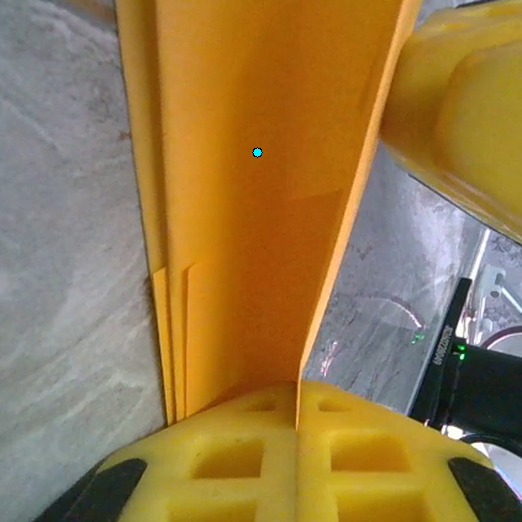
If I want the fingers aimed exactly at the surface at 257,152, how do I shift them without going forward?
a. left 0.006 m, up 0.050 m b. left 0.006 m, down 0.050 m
a. left 0.006 m, up 0.050 m
